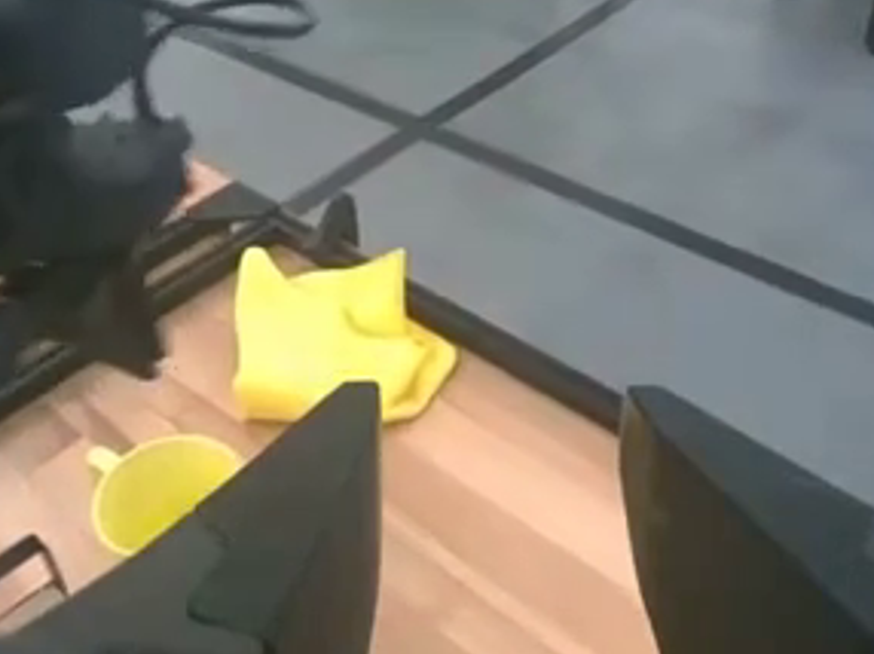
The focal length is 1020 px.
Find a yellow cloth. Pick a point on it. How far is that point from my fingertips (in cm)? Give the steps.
Where the fingertips would meet: at (519, 434), depth: about 10.9 cm
Yellow cloth: at (325, 331), depth: about 75.1 cm
Ahead = object depth - fingertip depth = 75.1 - 10.9 = 64.2 cm
Right of the fingertips: about -8.1 cm
Down from the fingertips: about 3.3 cm
Total distance = sqrt(ahead^2 + right^2 + down^2) = sqrt(64.2^2 + (-8.1)^2 + 3.3^2) = 64.8 cm
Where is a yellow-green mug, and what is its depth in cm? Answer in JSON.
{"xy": [157, 478], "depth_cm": 59.0}
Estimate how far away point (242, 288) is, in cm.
79.2
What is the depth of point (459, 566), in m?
0.62
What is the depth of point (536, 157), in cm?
250.8
